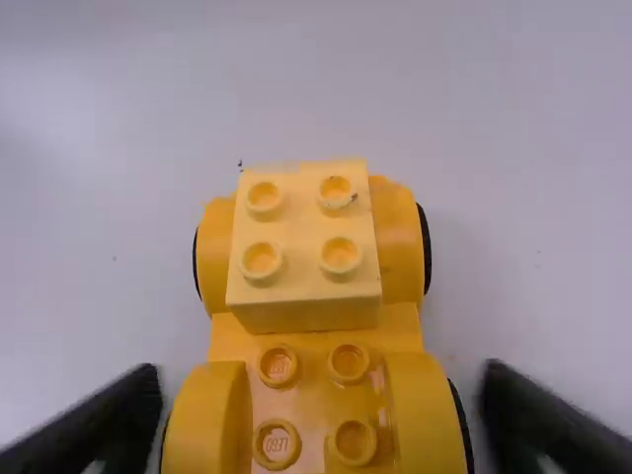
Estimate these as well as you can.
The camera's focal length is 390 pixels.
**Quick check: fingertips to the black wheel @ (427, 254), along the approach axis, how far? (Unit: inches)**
0.6 in

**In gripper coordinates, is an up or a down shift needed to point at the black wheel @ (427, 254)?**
up

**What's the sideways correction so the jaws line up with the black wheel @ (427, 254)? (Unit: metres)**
0.027 m to the right

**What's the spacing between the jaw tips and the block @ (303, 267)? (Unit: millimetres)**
34 mm

